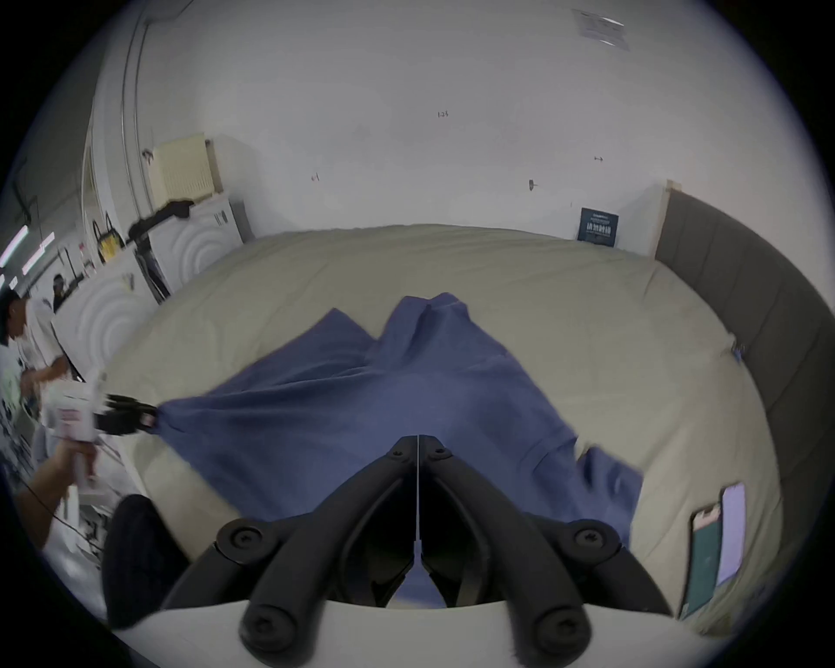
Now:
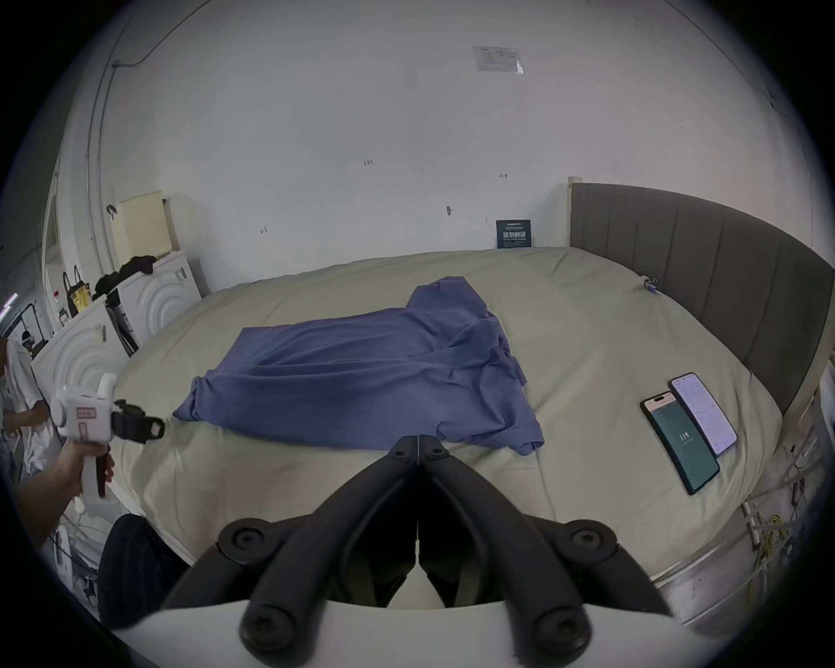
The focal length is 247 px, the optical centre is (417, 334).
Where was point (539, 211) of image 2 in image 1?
[630, 209]
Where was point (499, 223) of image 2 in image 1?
[584, 211]
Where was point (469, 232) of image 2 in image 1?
[551, 212]
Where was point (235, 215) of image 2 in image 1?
[284, 158]
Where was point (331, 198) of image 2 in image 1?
[395, 148]
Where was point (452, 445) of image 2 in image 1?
hidden
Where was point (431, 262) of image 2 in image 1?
[505, 244]
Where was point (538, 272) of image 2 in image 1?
[629, 292]
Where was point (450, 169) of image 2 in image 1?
[539, 138]
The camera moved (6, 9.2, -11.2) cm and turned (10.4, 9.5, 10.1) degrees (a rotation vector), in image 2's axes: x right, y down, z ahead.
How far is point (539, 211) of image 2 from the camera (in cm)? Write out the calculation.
In image 1: (630, 209)
Lens distortion: too large to triangulate
Depth ≈ 100.8 cm
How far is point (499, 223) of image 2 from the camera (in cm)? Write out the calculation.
In image 1: (584, 211)
Lens distortion: too large to triangulate
Depth ≈ 105.5 cm
